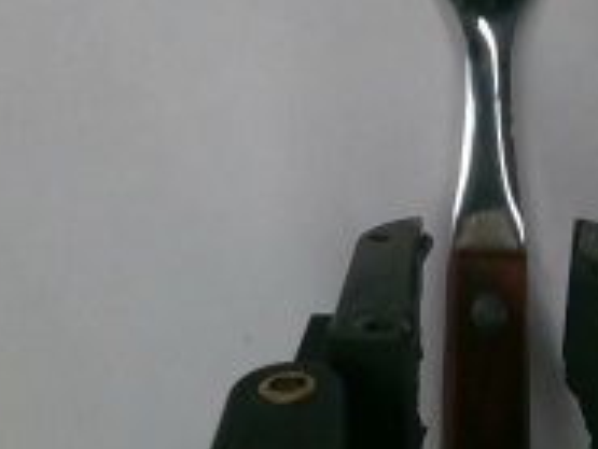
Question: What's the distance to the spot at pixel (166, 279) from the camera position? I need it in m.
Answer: 0.128m.

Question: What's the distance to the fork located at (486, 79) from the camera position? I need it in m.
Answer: 0.120m.

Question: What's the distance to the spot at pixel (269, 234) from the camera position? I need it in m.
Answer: 0.126m.

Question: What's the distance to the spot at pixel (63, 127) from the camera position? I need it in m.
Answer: 0.135m.

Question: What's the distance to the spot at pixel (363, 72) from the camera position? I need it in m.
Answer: 0.126m.

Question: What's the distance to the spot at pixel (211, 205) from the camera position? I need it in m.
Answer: 0.129m.

